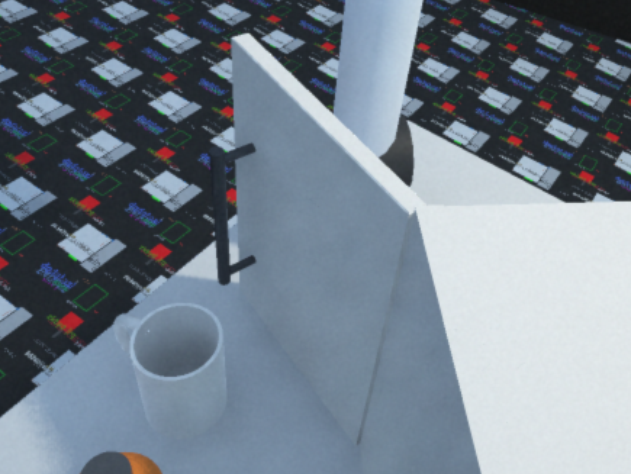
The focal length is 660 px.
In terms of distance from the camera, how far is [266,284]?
0.618m

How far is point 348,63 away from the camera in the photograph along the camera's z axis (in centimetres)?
55.7

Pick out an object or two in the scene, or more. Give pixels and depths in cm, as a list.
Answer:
- mug (174, 354): 61.6 cm

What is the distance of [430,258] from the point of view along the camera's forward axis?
343 mm

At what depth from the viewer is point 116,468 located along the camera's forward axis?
448 millimetres

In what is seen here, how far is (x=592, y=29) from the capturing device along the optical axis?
8.149 ft

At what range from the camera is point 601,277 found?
340 millimetres

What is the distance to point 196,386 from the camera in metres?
0.539

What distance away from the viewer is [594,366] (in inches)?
12.04
